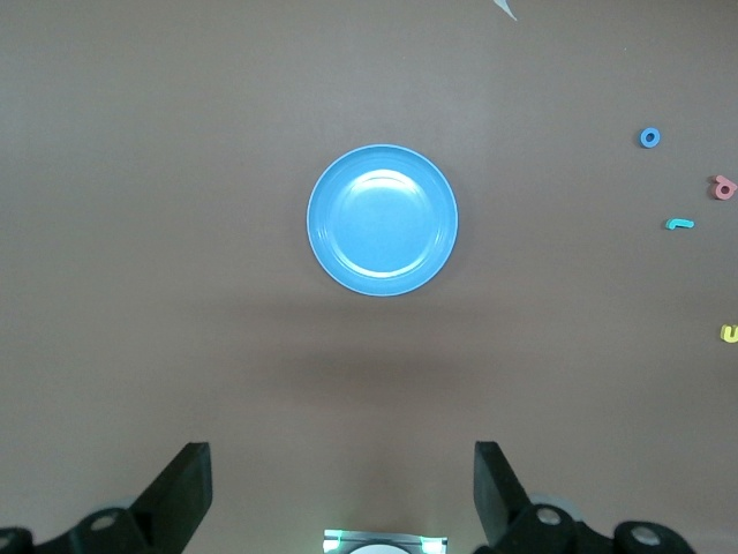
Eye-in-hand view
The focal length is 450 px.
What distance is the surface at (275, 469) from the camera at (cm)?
68 centimeters
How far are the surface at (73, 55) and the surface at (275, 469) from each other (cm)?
63 centimeters
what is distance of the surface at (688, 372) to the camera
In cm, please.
65 centimeters
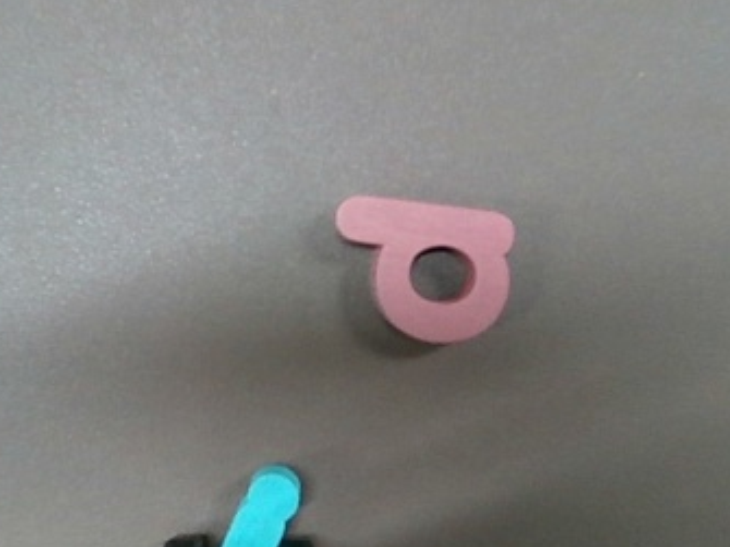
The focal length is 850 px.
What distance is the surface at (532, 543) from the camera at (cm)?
17 centimeters
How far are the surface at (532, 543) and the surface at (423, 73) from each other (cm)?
9 centimeters
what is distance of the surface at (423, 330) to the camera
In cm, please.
16 centimeters
